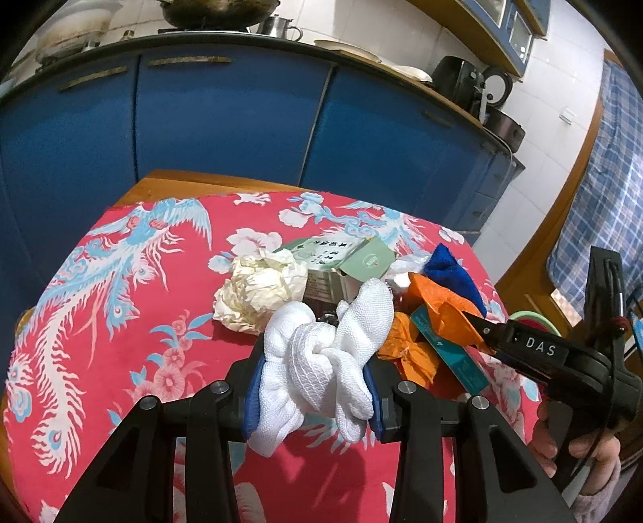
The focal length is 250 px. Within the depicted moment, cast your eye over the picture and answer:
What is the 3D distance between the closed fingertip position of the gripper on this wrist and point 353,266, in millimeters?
56

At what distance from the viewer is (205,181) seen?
32.4 cm

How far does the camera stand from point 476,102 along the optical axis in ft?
2.26

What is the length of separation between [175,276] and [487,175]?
1.22 meters

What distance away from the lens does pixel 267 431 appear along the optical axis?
77 mm

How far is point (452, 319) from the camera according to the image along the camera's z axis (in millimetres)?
162

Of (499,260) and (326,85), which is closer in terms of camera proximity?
(326,85)

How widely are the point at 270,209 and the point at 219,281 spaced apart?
0.13 metres

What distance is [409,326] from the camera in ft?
0.63

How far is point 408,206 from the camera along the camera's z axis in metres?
0.81

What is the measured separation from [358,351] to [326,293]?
0.09 m

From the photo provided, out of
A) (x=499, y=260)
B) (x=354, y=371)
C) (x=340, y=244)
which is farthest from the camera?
(x=499, y=260)

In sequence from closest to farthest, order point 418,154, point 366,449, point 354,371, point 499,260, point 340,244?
point 354,371
point 366,449
point 340,244
point 418,154
point 499,260

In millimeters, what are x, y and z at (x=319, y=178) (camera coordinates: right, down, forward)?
(8, -244, 591)

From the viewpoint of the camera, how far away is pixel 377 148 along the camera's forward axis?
581 millimetres

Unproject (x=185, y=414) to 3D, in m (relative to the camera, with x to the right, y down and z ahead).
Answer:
(-0.044, 0.047, 0.066)

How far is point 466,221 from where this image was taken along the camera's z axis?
108.3cm

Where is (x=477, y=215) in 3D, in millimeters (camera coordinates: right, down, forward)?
(859, -319, 1097)

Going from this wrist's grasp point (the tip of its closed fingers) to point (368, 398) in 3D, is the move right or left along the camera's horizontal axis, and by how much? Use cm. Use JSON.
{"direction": "right", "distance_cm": 1.8}

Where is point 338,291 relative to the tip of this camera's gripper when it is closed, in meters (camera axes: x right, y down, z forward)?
(0.015, -0.025, 0.033)

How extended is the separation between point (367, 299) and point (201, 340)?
0.13 metres

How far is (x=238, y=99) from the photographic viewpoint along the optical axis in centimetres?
36.7

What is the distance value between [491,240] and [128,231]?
5.313 ft

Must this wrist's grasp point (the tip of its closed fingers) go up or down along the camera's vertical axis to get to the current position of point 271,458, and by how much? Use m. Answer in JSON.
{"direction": "down", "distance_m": 0.077}

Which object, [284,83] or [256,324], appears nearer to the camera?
[256,324]

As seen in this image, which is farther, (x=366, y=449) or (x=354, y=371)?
(x=366, y=449)

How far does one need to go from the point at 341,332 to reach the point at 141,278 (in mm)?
191
